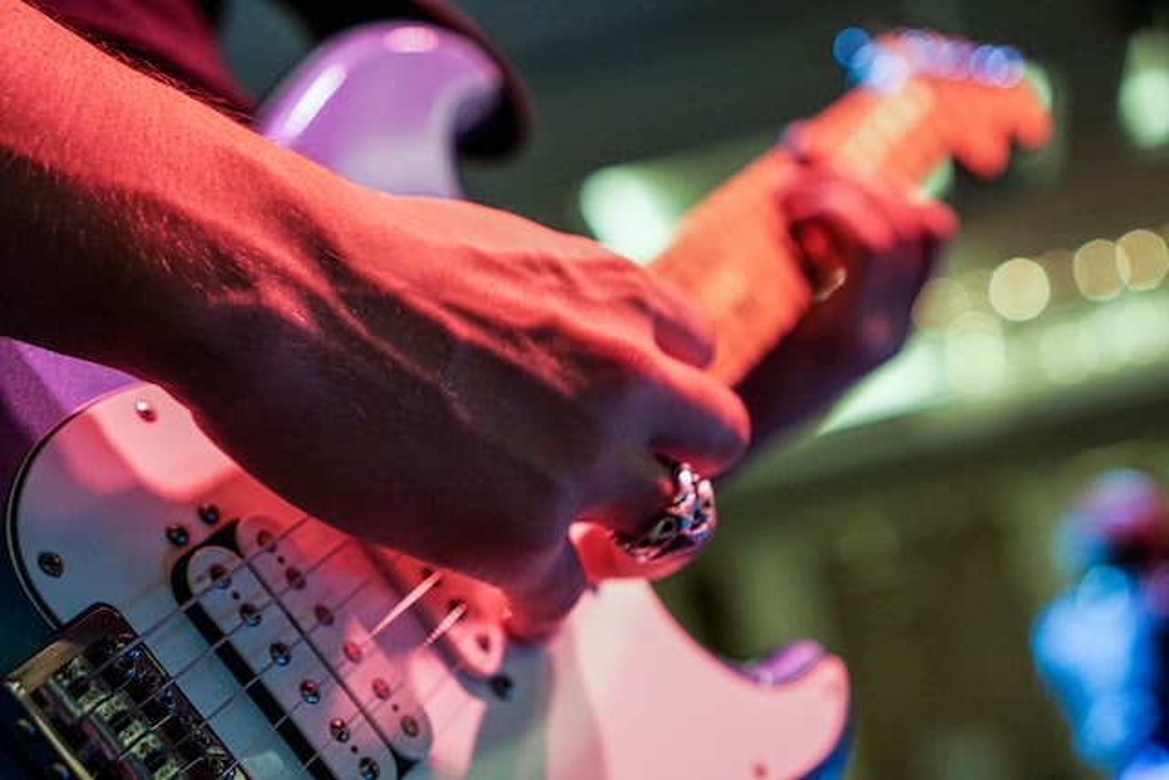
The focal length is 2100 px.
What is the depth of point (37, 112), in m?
0.496
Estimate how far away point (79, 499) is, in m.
0.565
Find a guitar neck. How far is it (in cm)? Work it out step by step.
Pixel: (848, 141)
Opposite edges: (691, 295), (1023, 79)
Size in the image = √((1023 - 691)² + (295 - 79)²) = 396 px
True size ≈ 18.7 cm
Depth = focal length × true size / size in the image = 2100 × 18.7 / 396 = 99.2 cm
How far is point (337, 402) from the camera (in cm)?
53.6
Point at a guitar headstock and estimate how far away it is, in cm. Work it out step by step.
Pixel: (926, 106)
Opposite edges: (793, 128), (1043, 99)
Size in the image = √((1043 - 793)² + (128 - 99)²) = 252 px
True size ≈ 14.2 cm
Depth = focal length × true size / size in the image = 2100 × 14.2 / 252 = 118.3 cm
